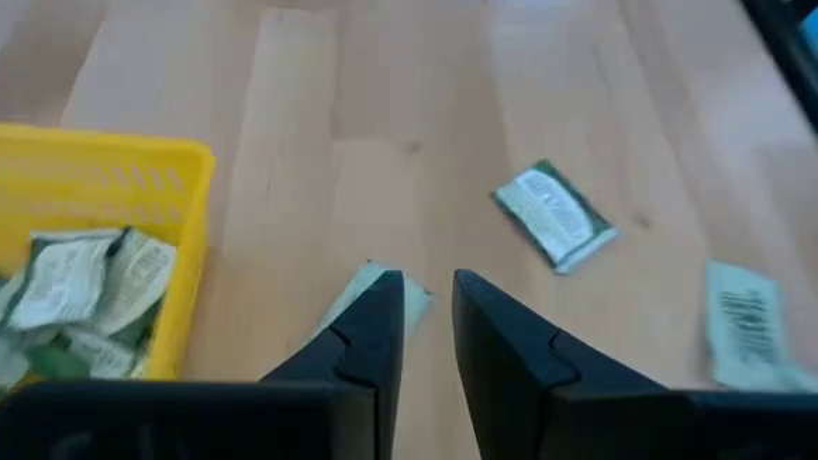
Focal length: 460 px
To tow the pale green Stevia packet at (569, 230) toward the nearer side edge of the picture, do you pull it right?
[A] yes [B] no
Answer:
[A] yes
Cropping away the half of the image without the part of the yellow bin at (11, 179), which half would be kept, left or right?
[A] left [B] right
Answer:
[A] left
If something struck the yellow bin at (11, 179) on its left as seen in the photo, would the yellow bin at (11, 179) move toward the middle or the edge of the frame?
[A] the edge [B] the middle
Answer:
[B] the middle
